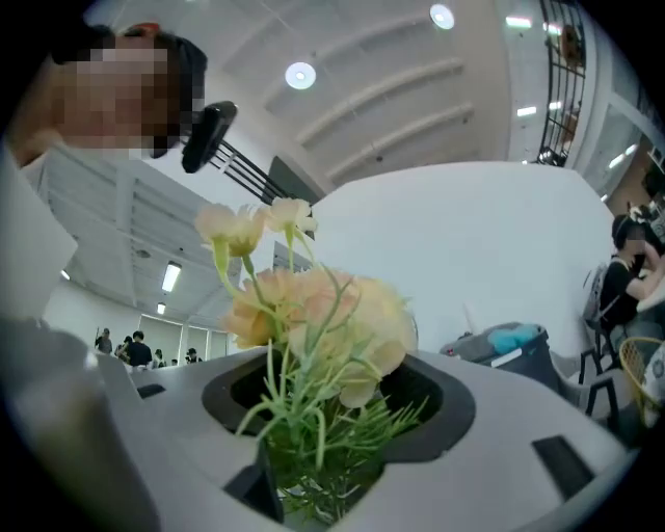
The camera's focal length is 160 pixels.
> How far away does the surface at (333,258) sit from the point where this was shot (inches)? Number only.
83.4
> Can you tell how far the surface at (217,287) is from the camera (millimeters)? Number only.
2800
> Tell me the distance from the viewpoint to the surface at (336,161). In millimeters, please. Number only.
4679
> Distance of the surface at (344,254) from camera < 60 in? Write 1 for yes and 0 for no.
0
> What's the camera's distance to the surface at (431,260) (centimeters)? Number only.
138.8
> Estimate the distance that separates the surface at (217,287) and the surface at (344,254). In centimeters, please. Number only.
270.2
